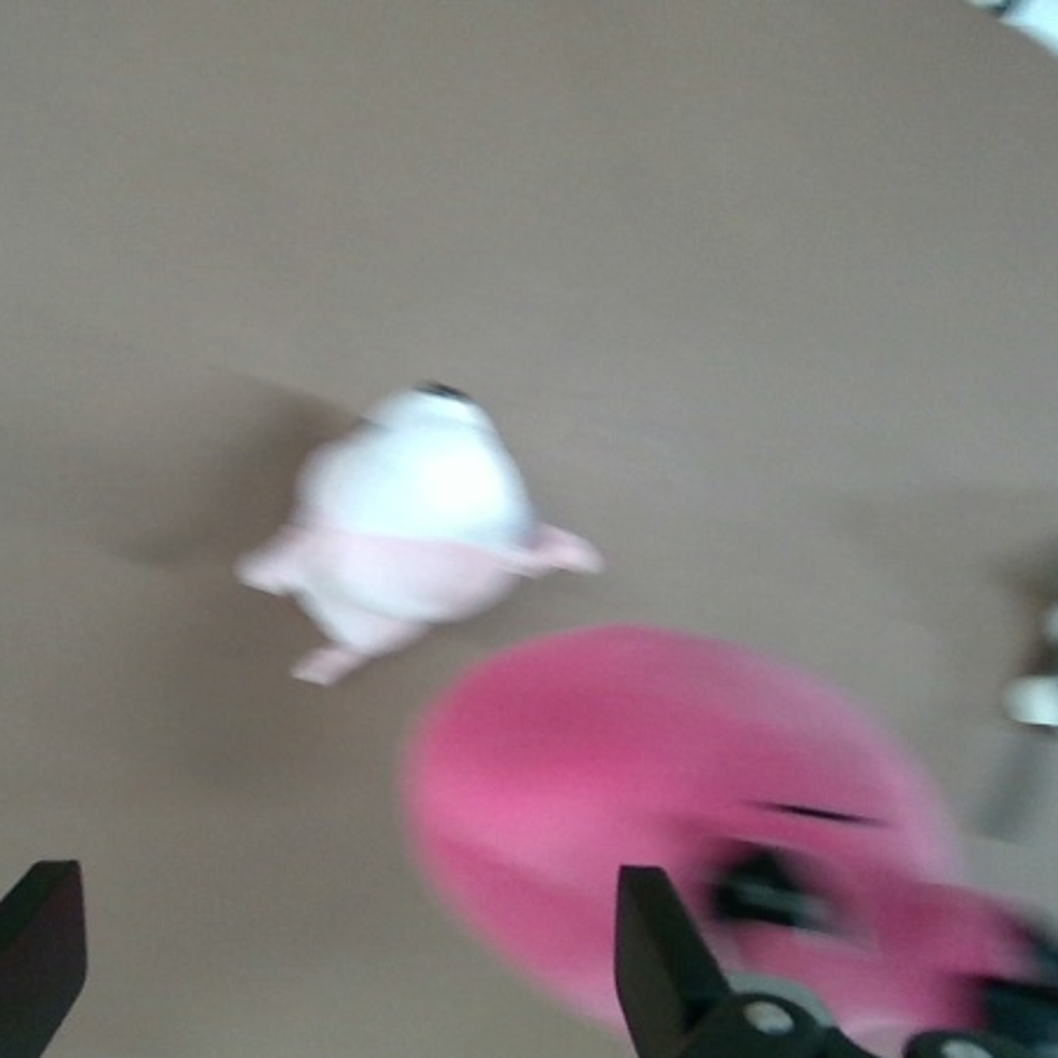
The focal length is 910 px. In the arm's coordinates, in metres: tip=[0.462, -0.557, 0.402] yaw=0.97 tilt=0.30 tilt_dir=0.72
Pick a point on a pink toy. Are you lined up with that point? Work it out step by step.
Pink toy: pixel (596, 751)
Spot straight below the gripper: (196, 578)
Error right in the picture ≈ 0.107 m
Error up in the picture ≈ -0.019 m
Picture right, in the arm's axes = (cos(yaw), sin(yaw)) = (cos(0.97), sin(0.97)) = (0.565, 0.825)
Picture up, in the arm's axes = (-sin(yaw), cos(yaw)) = (-0.825, 0.565)
Move = error right × picture right + error up × picture up = 0.107 × (0.565, 0.825) + (-0.019) × (-0.825, 0.565) = (0.076, 0.078) m
Goal = tip + move = (0.462, -0.557) + (0.076, 0.078) = (0.538, -0.479) m
Distance to move = √(0.076² + 0.078²) = 0.109 m
Lined up (within 0.02 m)? 0.109 ≥ 0.02, so no
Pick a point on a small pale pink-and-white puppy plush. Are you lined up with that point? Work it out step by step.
Small pale pink-and-white puppy plush: pixel (412, 530)
Spot straight below the gripper: (196, 578)
Error right in the picture ≈ 0.085 m
Error up in the picture ≈ 0.042 m
Picture right, in the arm's axes = (cos(yaw), sin(yaw)) = (cos(0.97), sin(0.97)) = (0.565, 0.825)
Picture up, in the arm's axes = (-sin(yaw), cos(yaw)) = (-0.825, 0.565)
Move = error right × picture right + error up × picture up = 0.085 × (0.565, 0.825) + 0.042 × (-0.825, 0.565) = (0.013, 0.094) m
Goal = tip + move = (0.462, -0.557) + (0.013, 0.094) = (0.475, -0.463) m
Distance to move = √(0.013² + 0.094²) = 0.095 m
Lined up (within 0.02 m)? 0.095 ≥ 0.02, so no
